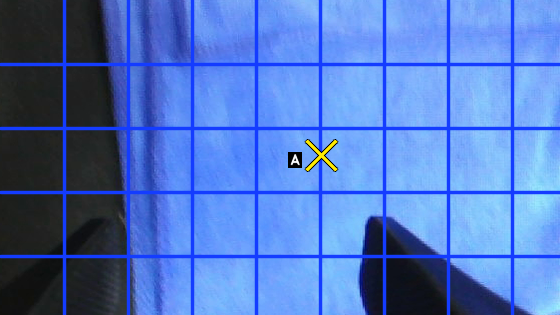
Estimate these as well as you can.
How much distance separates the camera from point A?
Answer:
Approx. 20.5 cm.
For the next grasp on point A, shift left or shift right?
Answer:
Right.
